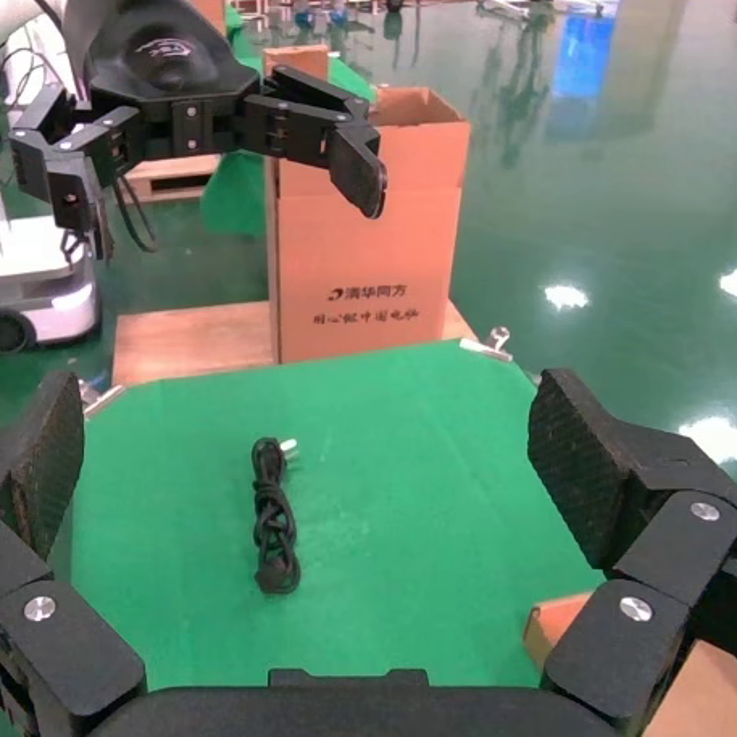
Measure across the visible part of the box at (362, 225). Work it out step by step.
True span ≈ 41.6 cm
Edges: (268, 225), (457, 225)
Apparent span = 457 − 268 = 189 px
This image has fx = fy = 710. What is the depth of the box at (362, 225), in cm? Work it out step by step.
Distance = focal length × true span ÷ apparent span = 710 × 41.6 ÷ 189 = 156.3 cm
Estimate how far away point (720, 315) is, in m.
1.957
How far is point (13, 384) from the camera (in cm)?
210.8
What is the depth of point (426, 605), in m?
0.663
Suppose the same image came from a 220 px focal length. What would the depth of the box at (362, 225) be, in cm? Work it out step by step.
Distance = focal length × true span ÷ apparent span = 220 × 41.6 ÷ 189 = 48.4 cm
